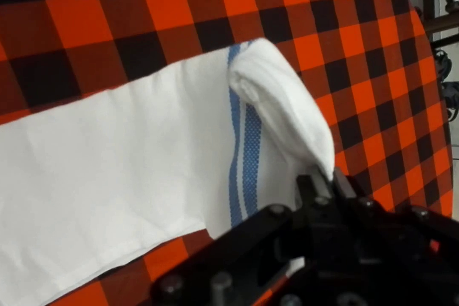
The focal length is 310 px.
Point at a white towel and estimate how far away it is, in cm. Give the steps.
Position in the image: (149, 162)
Edge pixels: (115, 89), (169, 239)
Span in the image = √((169 - 115)² + (239 - 89)²) = 159 px
True span ≈ 14.9 cm
Distance = focal length × true span / span in the image = 310 × 14.9 / 159 = 29.1 cm
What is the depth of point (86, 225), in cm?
26.7
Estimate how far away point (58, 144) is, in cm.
25.7
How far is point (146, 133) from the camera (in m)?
0.285
